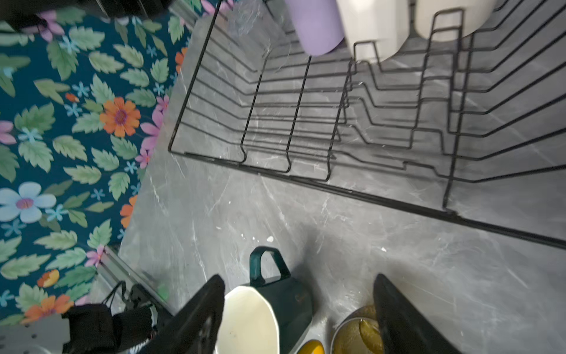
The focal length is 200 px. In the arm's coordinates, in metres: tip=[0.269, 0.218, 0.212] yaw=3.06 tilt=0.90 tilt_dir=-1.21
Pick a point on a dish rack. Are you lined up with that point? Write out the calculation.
Dish rack: pixel (429, 133)
Going straight down, the gripper lands at: (366, 259)
Gap right in the image: about 0.095 m
Gap up in the image: about 0.144 m
Image right, in the arm's axes = (cos(yaw), sin(yaw)) = (cos(3.06), sin(3.06)) = (-0.997, 0.082)
Image up, in the arm's axes = (-sin(yaw), cos(yaw)) = (-0.082, -0.997)
Move = gap right * image right + gap up * image up = 0.095 * (-0.997, 0.082) + 0.144 * (-0.082, -0.997) = (-0.107, -0.136) m
Target = tip + move = (0.269, 0.218) + (-0.107, -0.136) = (0.162, 0.082) m
Distance to move = sqrt((-0.107)^2 + (-0.136)^2) = 0.173 m
Lined up (within 0.02 m)? 0.173 >= 0.02, so no
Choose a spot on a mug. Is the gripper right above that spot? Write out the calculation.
Mug: pixel (276, 317)
Going straight down, the gripper lands at: (366, 259)
Gap right in the image: about -0.071 m
Gap up in the image: about -0.047 m
Image right, in the arm's axes = (cos(yaw), sin(yaw)) = (cos(3.06), sin(3.06)) = (-0.997, 0.082)
Image up, in the arm's axes = (-sin(yaw), cos(yaw)) = (-0.082, -0.997)
Move = gap right * image right + gap up * image up = -0.071 * (-0.997, 0.082) + (-0.047) * (-0.082, -0.997) = (0.075, 0.041) m
Target = tip + move = (0.269, 0.218) + (0.075, 0.041) = (0.344, 0.259) m
Distance to move = sqrt(0.075^2 + 0.041^2) = 0.085 m
Lined up (within 0.02 m)? 0.085 >= 0.02, so no
